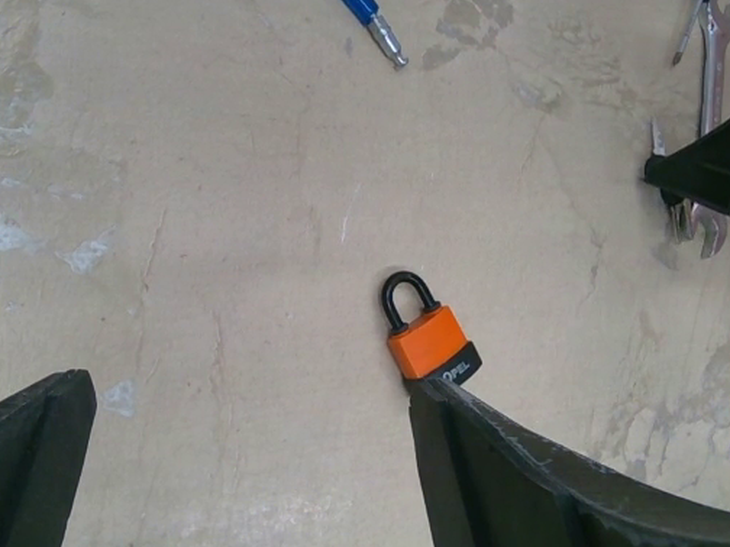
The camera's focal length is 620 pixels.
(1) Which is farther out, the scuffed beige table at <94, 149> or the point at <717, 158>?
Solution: point at <717, 158>
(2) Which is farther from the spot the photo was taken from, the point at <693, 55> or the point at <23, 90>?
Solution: point at <693, 55>
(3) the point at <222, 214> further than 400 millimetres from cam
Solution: No
